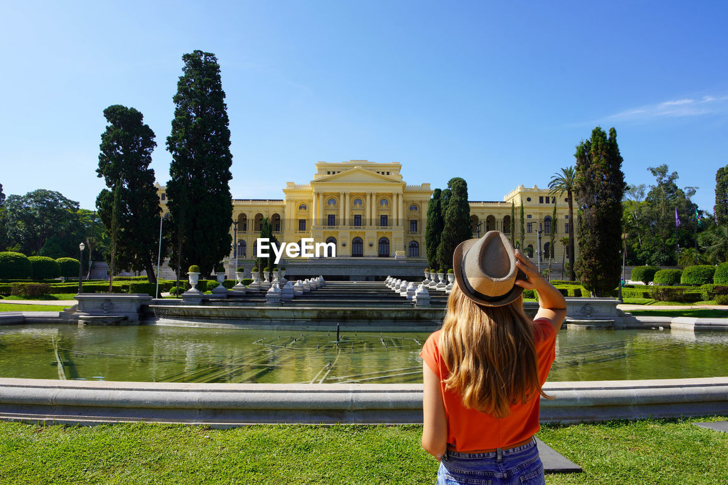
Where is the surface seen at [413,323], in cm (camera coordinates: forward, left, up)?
(1066, -114, -187)

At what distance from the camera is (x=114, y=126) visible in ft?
80.4

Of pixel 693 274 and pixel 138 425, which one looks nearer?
pixel 138 425

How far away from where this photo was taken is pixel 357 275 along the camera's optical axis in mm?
39590

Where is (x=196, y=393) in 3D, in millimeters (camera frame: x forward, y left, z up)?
(3685, 1351, -1222)

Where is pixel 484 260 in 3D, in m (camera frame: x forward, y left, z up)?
(1.44, -0.37, -0.06)

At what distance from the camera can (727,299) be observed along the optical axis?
765 inches

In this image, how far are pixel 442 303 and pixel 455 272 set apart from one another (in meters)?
14.0

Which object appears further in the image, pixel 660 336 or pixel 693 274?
pixel 693 274

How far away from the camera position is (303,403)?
3.66 m

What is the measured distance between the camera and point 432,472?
9.47ft

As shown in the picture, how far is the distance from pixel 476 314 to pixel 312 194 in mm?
61886

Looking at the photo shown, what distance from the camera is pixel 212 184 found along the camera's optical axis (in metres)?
26.2

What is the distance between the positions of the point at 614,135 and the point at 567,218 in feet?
170

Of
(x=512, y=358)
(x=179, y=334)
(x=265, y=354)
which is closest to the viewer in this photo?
(x=512, y=358)

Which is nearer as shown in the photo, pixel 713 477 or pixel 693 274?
pixel 713 477

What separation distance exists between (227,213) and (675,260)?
149 ft

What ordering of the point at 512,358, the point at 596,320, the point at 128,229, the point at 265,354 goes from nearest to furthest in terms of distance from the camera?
1. the point at 512,358
2. the point at 265,354
3. the point at 596,320
4. the point at 128,229

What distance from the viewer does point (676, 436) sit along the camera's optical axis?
139 inches

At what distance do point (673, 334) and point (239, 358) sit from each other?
33.1 feet

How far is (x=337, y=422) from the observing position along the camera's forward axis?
3653mm

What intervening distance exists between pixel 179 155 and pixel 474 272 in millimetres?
26910

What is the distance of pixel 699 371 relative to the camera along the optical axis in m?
6.46
